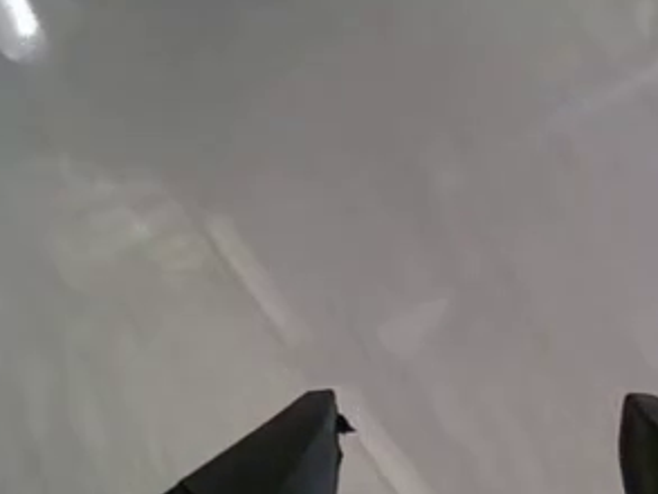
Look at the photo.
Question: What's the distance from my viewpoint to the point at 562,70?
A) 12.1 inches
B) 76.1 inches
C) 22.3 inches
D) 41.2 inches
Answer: A)

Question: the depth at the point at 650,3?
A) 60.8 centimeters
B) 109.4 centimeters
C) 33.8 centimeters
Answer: C)

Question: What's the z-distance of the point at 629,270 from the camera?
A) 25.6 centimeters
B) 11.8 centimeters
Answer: A)

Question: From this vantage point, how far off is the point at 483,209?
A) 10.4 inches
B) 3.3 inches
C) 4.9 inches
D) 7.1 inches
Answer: A)

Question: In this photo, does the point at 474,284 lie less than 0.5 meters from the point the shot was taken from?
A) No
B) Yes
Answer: B)

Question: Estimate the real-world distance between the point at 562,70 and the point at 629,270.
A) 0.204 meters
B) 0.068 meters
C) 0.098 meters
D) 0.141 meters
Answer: C)

